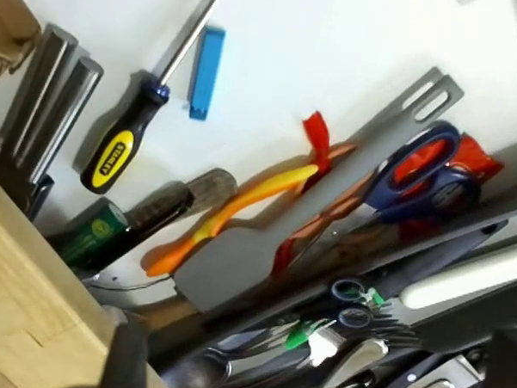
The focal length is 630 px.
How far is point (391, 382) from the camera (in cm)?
54.5
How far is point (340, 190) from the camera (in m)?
0.461
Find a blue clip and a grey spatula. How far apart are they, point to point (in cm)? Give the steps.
Blue clip: pixel (206, 70), depth: about 43.0 cm
Grey spatula: pixel (229, 265), depth: about 50.3 cm
Difference across the image: about 13.3 cm
Depth difference = 50.3 - 43.0 = 7.3 cm
Straight-line distance = sqrt(difference across the image^2 + depth difference^2) = sqrt(13.3^2 + 7.3^2) = 15.2 cm
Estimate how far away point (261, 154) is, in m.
0.470
